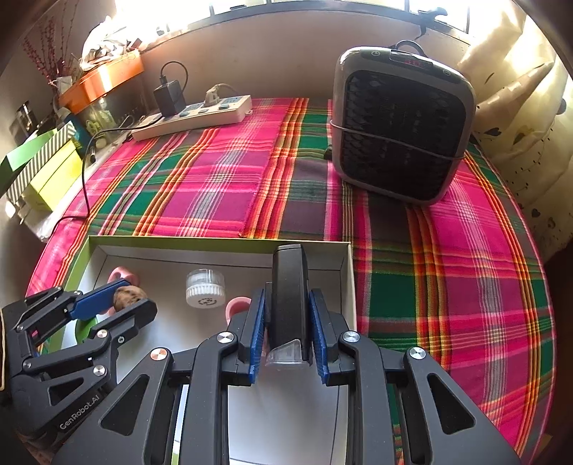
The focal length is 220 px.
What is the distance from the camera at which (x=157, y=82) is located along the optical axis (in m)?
0.406

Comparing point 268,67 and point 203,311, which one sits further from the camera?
point 268,67

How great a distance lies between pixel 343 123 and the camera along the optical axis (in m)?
0.154

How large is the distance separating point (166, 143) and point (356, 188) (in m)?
0.318

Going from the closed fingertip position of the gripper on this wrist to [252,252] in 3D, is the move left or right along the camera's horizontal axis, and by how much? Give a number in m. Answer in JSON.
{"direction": "left", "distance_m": 0.022}

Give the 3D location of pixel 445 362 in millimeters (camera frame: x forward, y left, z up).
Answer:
(106, -112, -86)

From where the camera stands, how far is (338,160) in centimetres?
18.2

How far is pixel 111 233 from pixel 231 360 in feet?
0.769

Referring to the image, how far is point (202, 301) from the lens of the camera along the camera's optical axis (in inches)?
5.22

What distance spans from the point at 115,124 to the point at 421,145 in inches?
25.37

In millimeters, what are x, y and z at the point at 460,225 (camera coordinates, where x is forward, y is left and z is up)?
(169, -175, 15)

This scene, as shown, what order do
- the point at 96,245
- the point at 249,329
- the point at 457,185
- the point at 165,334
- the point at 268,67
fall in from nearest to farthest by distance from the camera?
the point at 249,329
the point at 165,334
the point at 96,245
the point at 457,185
the point at 268,67

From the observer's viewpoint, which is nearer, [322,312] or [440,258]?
[322,312]

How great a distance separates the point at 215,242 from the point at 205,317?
0.178 feet

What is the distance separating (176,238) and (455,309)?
215 millimetres

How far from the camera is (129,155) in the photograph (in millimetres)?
321

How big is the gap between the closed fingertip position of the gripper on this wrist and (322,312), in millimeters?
37

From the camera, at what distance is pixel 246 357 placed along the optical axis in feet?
0.235

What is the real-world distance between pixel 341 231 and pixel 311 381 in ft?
0.381

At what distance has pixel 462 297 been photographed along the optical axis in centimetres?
13.1

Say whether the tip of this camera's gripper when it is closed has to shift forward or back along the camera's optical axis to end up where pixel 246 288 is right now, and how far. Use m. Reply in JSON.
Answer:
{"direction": "forward", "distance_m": 0.024}

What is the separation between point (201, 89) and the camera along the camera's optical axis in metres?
0.429

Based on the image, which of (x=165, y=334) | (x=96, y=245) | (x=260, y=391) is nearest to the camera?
(x=260, y=391)

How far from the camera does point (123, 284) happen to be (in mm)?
139

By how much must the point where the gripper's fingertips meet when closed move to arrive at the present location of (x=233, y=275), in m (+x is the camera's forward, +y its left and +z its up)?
(0.030, 0.039, 0.011)

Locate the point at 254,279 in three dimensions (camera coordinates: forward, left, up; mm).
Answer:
(156, 22, -28)

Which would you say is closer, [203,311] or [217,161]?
[203,311]
